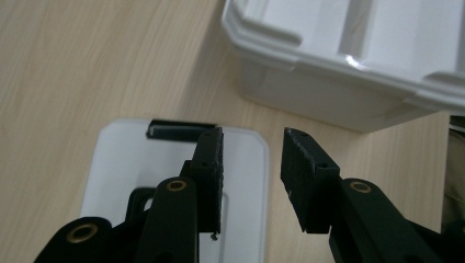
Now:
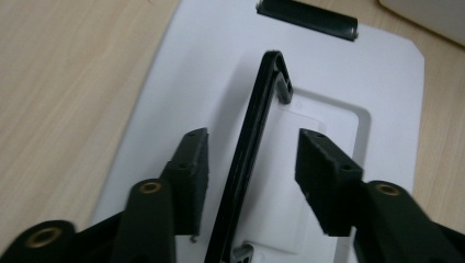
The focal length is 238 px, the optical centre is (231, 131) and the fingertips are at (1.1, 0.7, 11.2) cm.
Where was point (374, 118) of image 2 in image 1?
[230, 198]
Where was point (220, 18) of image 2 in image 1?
[124, 148]
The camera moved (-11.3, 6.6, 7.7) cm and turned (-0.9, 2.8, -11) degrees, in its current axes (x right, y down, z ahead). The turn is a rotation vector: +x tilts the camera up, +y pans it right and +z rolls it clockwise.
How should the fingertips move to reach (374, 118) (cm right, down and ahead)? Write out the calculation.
In image 1: (230, 198)
Lens distortion: small
Without the rotation = (230, 198) rotated by (0.9, -2.8, 11) degrees = (206, 192)
Disparity in x = 206 - 374 = -168 px
Pixels from centre = 206 - 231 = -25 px
Depth = (focal length * move right - pixels from centre * move ahead) / disparity = (238 * (-11.3) - (-25) * 7.7) / (-168) = (-2689.4 - (-192.5)) / (-168) = -2496.9 / (-168) = 14.9 cm
Right of the camera = (x - centre x) * depth / focal length = (374 - 231) * 14.9 / 238 = 9.0 cm
Down from the camera = (y - centre y) * depth / focal length = (118 - 131) * 14.9 / 238 = -0.8 cm
From the fingertips = (right, down, depth) - fingertips = (9.0, -0.8, 14.9) - (1.1, 0.7, 11.2) = (7.9, -1.5, 3.7) cm
Between the fingers? no
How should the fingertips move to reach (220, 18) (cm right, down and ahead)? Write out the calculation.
In image 1: (124, 148)
Lens distortion: small
Without the rotation = (124, 148) rotated by (0.9, -2.8, 11) degrees = (109, 122)
Disparity in x = 109 - 220 = -111 px
Pixels from centre = 109 - 231 = -122 px
Depth = (focal length * move right - pixels from centre * move ahead) / disparity = (238 * (-11.3) - (-122) * 7.7) / (-111) = (-2689.4 - (-939.4)) / (-111) = -1750 / (-111) = 15.8 cm
Right of the camera = (x - centre x) * depth / focal length = (220 - 231) * 15.8 / 238 = -0.7 cm
Down from the camera = (y - centre y) * depth / focal length = (18 - 131) * 15.8 / 238 = -7.5 cm
From the fingertips = (right, down, depth) - fingertips = (-0.7, -7.5, 15.8) - (1.1, 0.7, 11.2) = (-1.8, -8.2, 4.6) cm
Between the fingers? no
